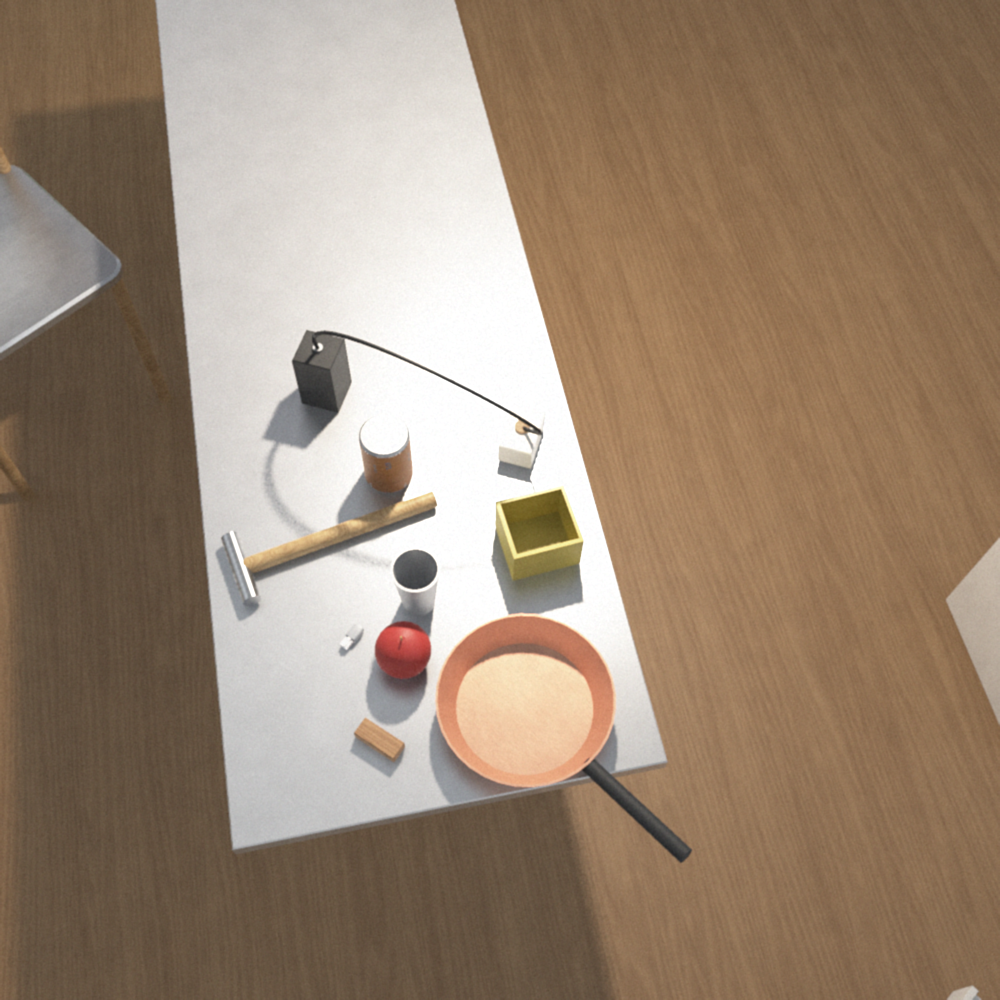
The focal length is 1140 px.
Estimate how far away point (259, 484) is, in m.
1.717
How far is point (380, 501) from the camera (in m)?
1.707
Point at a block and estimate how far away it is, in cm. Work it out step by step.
Position in the image: (379, 739)
Edge pixels: (359, 726), (400, 753)
Apparent size = √((400 − 359)² + (753 − 726)²) = 49 px
True size ≈ 6.6 cm
Depth = focal length × true size / apparent size = 1140 × 6.6 / 49 = 153.6 cm
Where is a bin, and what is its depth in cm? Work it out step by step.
Position in the image: (538, 532)
Edge pixels: (529, 493), (549, 570)
Apparent size = √((549 − 529)² + (570 − 493)²) = 80 px
True size ≈ 11.3 cm
Depth = focal length × true size / apparent size = 1140 × 11.3 / 80 = 161.0 cm
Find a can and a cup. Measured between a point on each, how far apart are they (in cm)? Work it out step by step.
Can: at (386, 453), depth ≈ 161.9 cm
Cup: at (416, 576), depth ≈ 161.2 cm
Difference across the image ≈ 17.9 cm
Depth difference = 161.9 − 161.2 = 0.7 cm
Straight-line distance = √(difference across the image² + depth difference²) = √(17.9² + 0.7²) = 17.9 cm
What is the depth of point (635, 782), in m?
2.275
